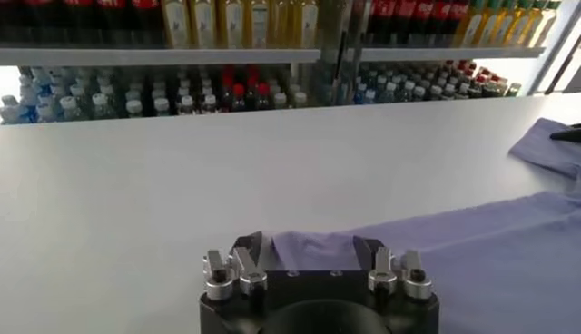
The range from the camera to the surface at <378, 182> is 308mm.
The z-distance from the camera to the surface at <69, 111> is 789mm.
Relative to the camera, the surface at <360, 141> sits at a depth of 369mm.
